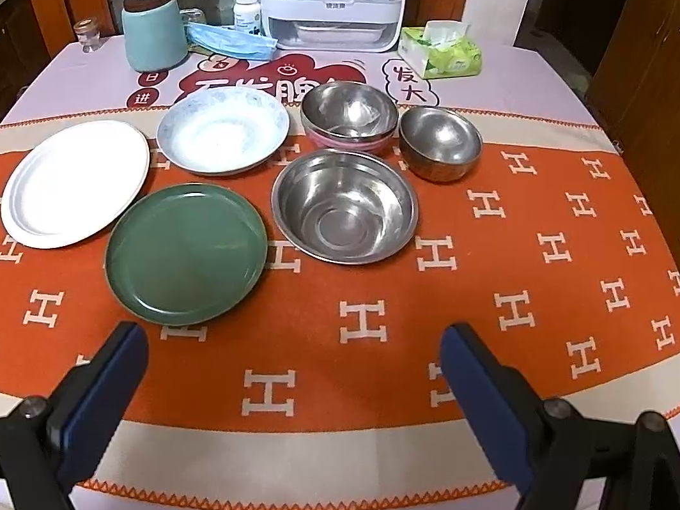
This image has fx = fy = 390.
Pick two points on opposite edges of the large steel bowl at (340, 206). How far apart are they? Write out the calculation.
Real size ≈ 15.1 cm
Edge pixels: (271, 198), (417, 217)
Size in pixels = √((417 − 271)² + (217 − 198)²) = 147 px
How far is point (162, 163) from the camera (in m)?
0.496
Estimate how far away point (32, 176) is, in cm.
47.6
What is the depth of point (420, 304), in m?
0.378
